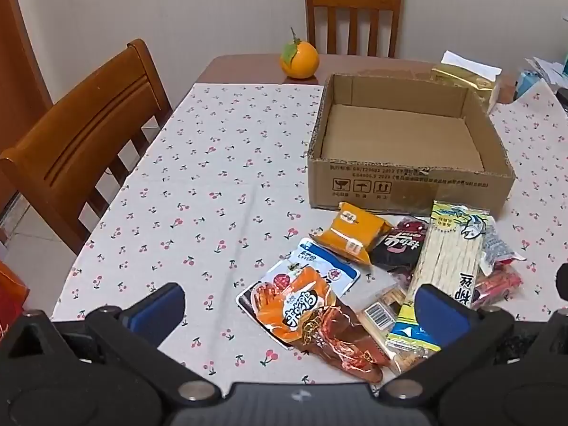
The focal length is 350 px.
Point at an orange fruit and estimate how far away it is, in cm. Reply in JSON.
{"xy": [299, 60], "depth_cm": 66.3}
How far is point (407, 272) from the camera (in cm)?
35.8
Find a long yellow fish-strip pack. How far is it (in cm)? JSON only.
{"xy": [448, 259], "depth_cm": 33.4}
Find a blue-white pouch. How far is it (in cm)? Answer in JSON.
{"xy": [328, 265], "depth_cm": 37.2}
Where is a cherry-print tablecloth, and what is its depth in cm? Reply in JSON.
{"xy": [219, 178], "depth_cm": 49.0}
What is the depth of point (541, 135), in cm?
55.9
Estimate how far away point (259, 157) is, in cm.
52.0
